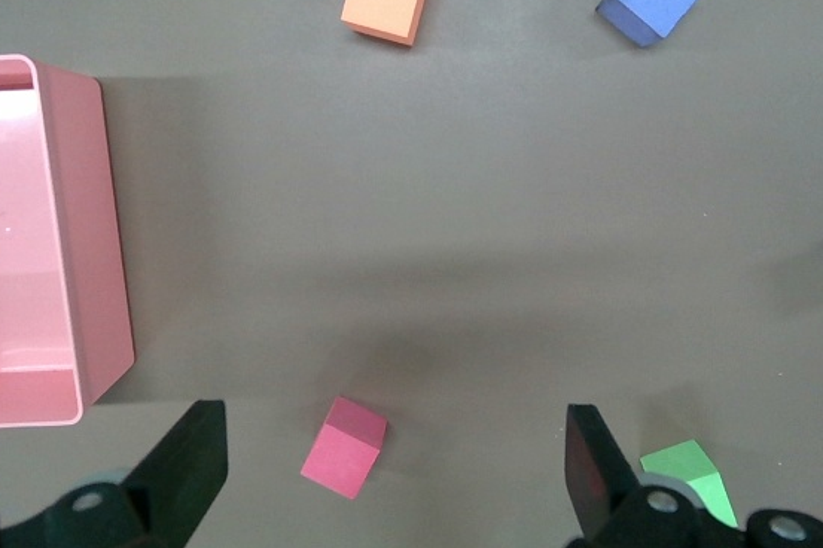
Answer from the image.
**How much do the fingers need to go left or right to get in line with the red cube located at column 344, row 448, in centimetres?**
left by 7.5 centimetres

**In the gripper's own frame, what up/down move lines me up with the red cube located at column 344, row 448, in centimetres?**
down by 20.5 centimetres

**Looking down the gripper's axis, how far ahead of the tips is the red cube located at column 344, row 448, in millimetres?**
359 millimetres

